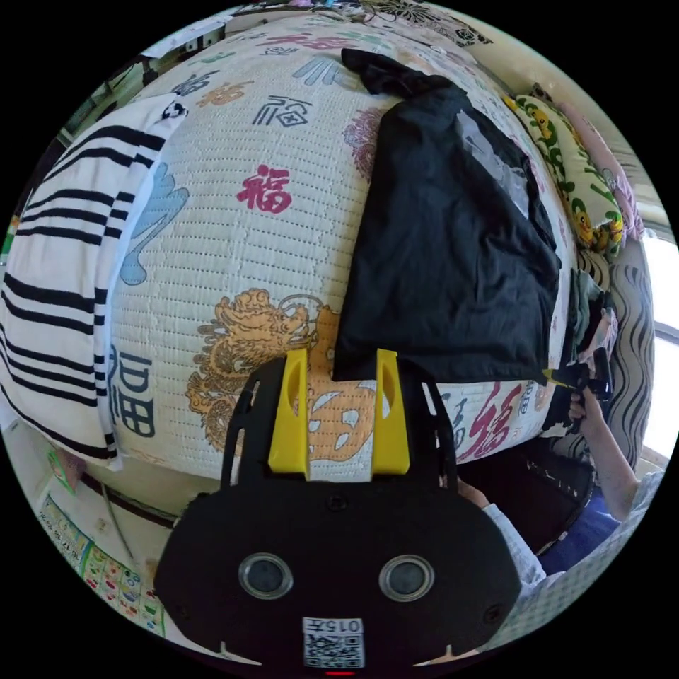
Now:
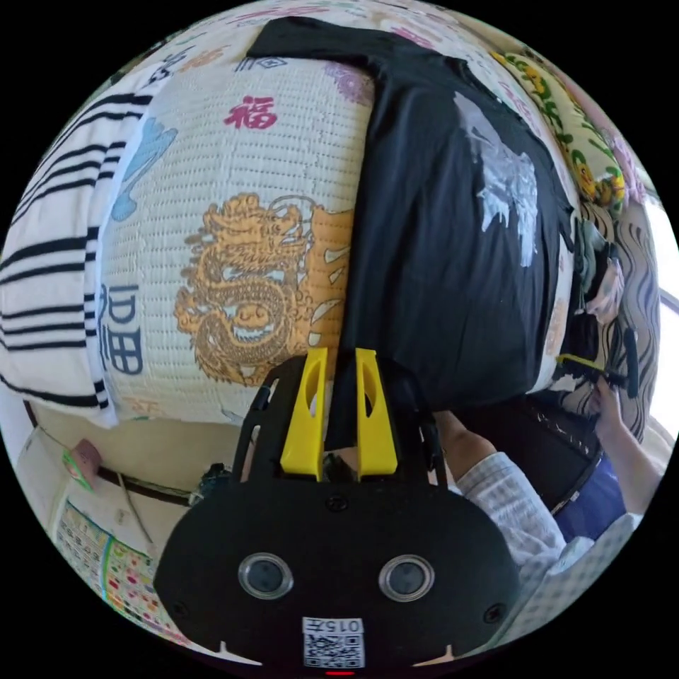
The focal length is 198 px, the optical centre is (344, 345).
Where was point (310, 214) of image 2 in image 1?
[316, 314]
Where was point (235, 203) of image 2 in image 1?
[246, 298]
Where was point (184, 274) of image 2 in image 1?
[196, 360]
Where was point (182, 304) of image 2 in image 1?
[194, 387]
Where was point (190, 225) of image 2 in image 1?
[202, 315]
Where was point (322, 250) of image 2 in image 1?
[325, 348]
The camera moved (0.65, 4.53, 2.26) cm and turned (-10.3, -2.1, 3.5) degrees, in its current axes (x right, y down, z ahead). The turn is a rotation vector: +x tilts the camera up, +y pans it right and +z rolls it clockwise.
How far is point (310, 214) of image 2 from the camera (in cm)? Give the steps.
Match in image 1: (316, 314)
Lens distortion: too large to triangulate
Depth ≈ 12.5 cm
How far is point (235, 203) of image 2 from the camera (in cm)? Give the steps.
Match in image 1: (246, 298)
Lens distortion: too large to triangulate
Depth ≈ 10.4 cm
